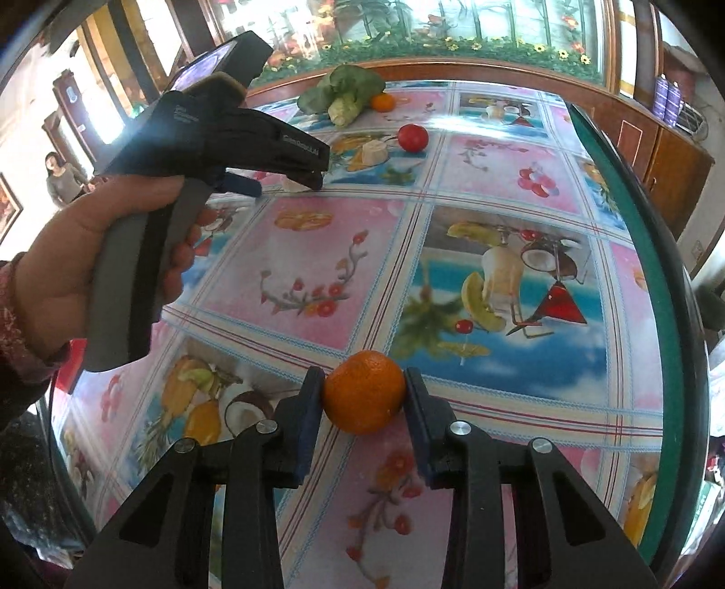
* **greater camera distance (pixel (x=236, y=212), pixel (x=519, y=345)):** pixel (x=236, y=212)
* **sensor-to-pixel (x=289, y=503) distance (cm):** 10.2
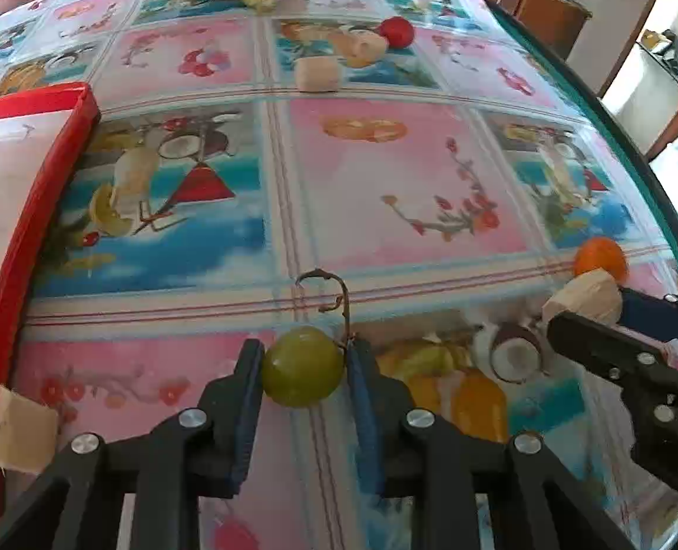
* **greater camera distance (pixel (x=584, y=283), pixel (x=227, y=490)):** pixel (x=584, y=283)
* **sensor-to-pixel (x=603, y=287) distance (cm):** 13.0
